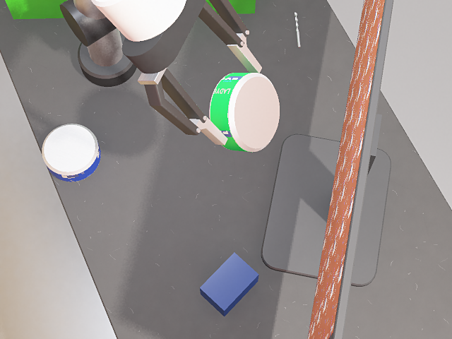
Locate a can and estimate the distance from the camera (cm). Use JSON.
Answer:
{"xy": [245, 111], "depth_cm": 86.1}

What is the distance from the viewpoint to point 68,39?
1.341 metres

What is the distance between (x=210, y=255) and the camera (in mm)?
1204

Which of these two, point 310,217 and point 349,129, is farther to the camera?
point 310,217

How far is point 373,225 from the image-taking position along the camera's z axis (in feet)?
3.969

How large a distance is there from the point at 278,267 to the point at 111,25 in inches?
16.67

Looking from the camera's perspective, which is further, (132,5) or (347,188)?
(347,188)

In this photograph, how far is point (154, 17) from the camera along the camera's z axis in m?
0.738

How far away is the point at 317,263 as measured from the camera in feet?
3.899

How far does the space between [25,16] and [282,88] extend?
0.439 metres

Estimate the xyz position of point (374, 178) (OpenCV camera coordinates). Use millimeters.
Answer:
(225, 13, 1238)

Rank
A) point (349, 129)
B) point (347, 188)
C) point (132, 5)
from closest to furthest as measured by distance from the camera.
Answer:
point (132, 5) → point (347, 188) → point (349, 129)

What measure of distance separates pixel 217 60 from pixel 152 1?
0.601 m

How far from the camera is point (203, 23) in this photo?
135.2 cm

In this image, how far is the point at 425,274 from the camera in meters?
1.192

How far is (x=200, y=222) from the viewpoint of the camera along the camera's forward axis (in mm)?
1222

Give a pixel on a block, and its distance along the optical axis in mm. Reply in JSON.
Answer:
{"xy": [229, 284], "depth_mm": 1147}

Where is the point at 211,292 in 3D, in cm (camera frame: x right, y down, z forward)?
(-2.0, 17.1, 114.3)

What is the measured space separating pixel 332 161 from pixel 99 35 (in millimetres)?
395
